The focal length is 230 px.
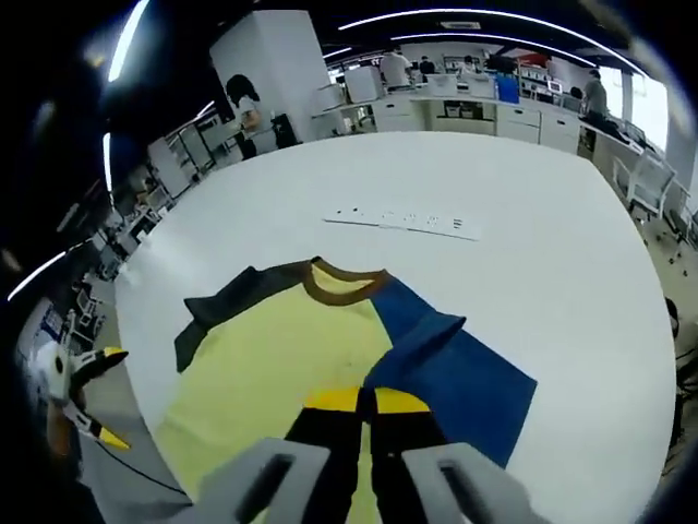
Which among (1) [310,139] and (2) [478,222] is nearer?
(2) [478,222]

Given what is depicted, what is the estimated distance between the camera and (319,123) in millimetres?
2312

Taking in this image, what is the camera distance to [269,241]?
0.459 m

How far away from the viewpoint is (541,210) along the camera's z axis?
33.2 centimetres

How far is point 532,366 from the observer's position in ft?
0.620

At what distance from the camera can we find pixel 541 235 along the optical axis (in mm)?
296

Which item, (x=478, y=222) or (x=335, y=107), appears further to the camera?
(x=335, y=107)

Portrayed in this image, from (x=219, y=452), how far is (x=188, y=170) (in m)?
6.495

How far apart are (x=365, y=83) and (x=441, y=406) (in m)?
2.450

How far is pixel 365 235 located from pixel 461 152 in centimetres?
43.7

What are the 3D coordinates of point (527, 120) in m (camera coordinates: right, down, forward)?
(1.362, -1.320, 1.169)

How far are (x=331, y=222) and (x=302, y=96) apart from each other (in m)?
2.671

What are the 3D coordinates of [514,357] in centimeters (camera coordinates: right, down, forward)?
(16.8, 8.5, 20.3)

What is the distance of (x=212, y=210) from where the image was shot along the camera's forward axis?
0.755 m

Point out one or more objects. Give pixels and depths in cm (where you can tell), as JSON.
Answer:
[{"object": "blue sleeve", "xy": [447, 366]}, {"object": "table", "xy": [525, 186], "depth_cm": 39.0}]

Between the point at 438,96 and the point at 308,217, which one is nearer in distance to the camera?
the point at 308,217

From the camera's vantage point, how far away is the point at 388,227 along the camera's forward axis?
390mm

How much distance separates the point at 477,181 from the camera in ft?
1.410
